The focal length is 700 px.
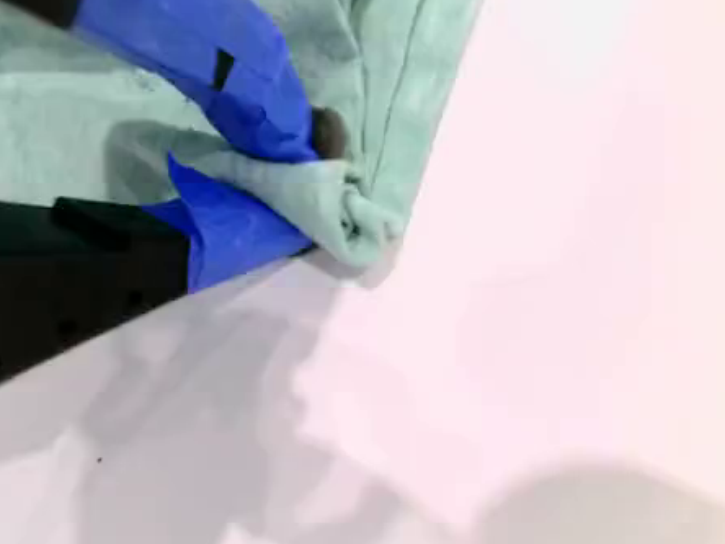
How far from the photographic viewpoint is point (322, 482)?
136 mm

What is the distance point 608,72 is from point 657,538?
85mm

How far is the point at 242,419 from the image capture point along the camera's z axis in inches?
5.71

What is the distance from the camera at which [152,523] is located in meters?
0.15

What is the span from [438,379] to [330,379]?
0.88 inches

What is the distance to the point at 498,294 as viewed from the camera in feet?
0.42

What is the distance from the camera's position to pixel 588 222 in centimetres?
12.2

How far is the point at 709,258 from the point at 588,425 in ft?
0.12

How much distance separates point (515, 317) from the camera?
0.12 meters

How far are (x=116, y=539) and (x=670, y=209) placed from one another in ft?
0.43

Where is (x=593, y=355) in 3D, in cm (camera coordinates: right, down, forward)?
(3.9, 1.5, 11.9)

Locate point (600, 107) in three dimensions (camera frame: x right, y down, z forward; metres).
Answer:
(0.043, -0.033, 0.124)

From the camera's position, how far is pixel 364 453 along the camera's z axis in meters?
0.13

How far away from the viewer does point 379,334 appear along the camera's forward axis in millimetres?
136

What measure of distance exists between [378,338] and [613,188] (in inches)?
2.09

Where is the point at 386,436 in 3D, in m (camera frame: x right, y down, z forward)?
(0.004, 0.033, 0.132)

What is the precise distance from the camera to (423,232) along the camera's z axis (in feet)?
0.44

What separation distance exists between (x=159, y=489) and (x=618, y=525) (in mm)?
89
